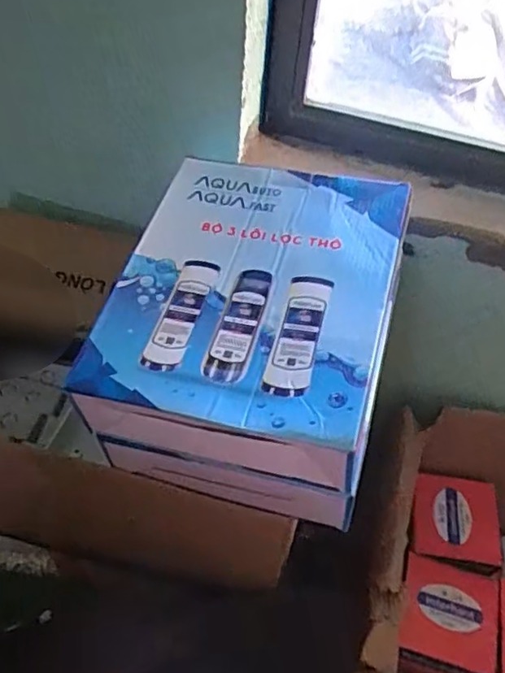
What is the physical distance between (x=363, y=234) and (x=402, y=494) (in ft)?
1.12

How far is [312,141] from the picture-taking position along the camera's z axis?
0.69 meters

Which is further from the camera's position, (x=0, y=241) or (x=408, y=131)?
(x=0, y=241)

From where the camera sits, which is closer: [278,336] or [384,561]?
[278,336]

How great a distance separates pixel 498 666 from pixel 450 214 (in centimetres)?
54.0

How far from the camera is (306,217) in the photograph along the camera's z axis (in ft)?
1.77

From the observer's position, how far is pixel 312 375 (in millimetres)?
443

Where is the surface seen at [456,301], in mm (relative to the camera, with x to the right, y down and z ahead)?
(230, -40, 680)

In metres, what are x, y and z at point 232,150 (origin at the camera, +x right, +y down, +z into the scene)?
(-0.020, -0.187, 0.610)

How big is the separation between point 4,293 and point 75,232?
119mm

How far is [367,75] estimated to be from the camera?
25.69 inches

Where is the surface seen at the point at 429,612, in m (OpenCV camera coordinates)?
(0.224, 0.350, 0.765)

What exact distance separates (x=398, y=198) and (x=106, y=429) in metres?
0.32

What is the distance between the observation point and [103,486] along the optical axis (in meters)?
0.57

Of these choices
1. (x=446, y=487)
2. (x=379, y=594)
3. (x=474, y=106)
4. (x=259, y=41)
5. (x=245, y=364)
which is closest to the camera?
(x=245, y=364)

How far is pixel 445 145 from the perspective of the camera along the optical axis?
650 millimetres

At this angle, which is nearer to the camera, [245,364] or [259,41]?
[245,364]

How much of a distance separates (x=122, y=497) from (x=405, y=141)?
1.559 feet

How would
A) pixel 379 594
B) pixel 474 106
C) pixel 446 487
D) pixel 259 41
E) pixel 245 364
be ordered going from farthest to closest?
pixel 474 106 > pixel 446 487 > pixel 379 594 > pixel 259 41 > pixel 245 364

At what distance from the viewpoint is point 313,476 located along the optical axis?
18.40 inches

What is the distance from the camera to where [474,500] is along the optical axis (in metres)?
0.87

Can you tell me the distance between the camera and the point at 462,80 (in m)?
2.18

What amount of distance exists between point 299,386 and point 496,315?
33.9cm
